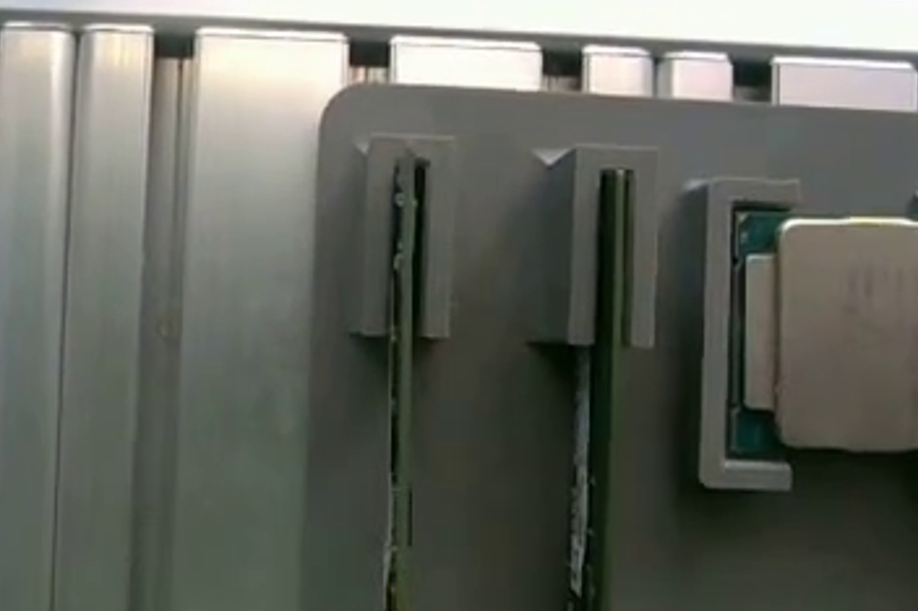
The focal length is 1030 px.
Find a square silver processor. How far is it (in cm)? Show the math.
Position in the image: (867, 325)
Opposite edges: (869, 220), (869, 450)
Apparent span = 450 - 220 = 230 px
Physical span: about 4.3 cm
Depth = focal length * physical span / apparent span = 1030 * 4.3 / 230 = 19.3 cm
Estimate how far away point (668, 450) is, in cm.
20.1
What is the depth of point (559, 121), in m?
0.205
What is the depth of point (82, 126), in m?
0.207
